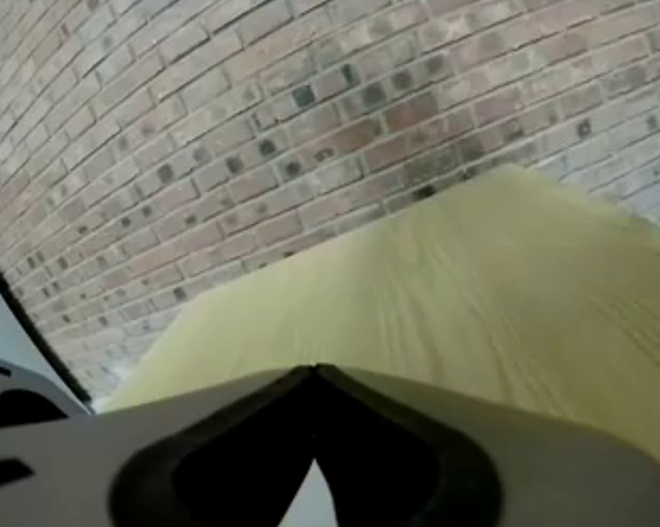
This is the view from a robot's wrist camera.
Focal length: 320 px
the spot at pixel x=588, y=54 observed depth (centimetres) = 48.7
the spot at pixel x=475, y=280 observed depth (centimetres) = 26.7
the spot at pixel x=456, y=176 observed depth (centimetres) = 64.4
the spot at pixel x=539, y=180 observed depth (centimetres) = 35.2
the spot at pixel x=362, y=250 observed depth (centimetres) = 43.8
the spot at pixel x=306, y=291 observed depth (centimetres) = 41.1
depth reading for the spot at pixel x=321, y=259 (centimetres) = 48.0
